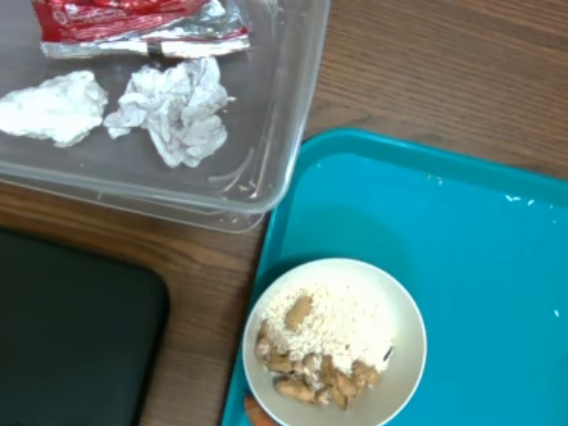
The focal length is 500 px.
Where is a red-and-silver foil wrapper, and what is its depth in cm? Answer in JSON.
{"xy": [187, 29], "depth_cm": 30.4}
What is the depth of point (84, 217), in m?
0.351
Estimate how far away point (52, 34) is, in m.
0.295
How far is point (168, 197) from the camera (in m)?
0.282
